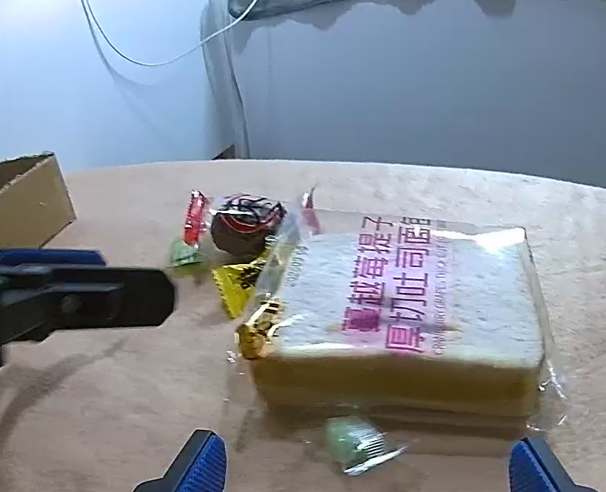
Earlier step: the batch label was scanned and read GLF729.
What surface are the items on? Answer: They are on a light beige tabletop with a curved edge.
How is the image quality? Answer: Fairly well lit, slightly soft and grainy.
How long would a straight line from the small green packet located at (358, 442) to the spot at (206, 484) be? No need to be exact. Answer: 6 cm
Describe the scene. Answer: A packaged slice of thick toast with pink Chinese lettering lies on a light table, with small wrapped snacks and green sweets around it. Black and blue gripper parts show at the left and along the bottom edge. A cardboard box is partly visible at the left, and a pale wall and a grey area are behind the table.
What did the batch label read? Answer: The batch label read GLF729.
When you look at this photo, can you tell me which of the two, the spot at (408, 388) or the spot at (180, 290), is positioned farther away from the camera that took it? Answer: the spot at (180, 290)
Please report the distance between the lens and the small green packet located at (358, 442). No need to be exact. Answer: 14 cm
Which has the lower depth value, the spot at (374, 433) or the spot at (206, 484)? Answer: the spot at (206, 484)
